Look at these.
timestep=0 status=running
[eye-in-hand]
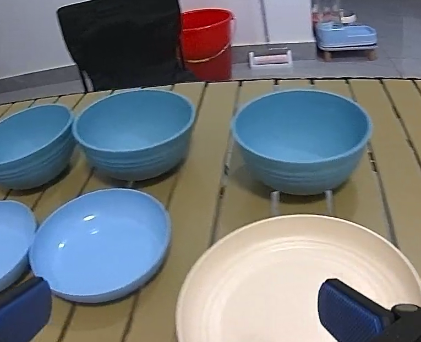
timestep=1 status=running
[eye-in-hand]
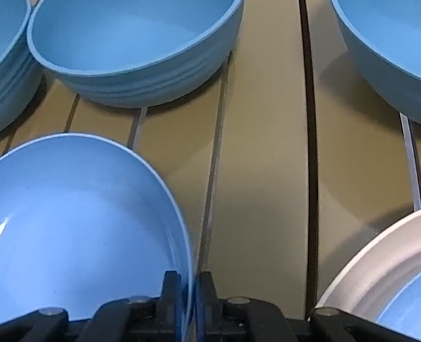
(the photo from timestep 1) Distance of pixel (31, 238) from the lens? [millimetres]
Close to 186 mm.
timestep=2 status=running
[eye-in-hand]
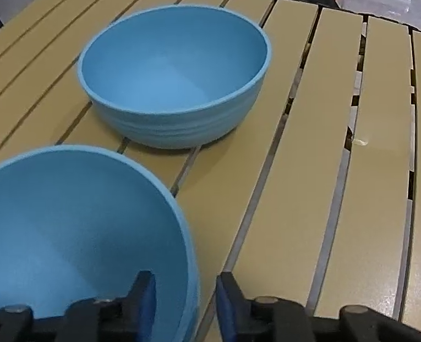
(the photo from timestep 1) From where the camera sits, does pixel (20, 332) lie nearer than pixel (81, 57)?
yes
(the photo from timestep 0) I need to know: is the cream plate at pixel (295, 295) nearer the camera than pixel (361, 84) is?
yes
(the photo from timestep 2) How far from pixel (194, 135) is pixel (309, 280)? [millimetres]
~125 mm
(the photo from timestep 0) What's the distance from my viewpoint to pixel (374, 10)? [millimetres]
2581 mm from the camera.
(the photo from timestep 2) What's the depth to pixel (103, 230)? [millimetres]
Its depth is about 210 mm.
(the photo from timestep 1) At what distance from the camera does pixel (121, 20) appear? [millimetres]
About 309 mm from the camera.
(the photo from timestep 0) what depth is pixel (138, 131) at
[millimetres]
Roughly 548 mm.
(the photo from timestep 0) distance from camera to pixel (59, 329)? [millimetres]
332 mm or so.
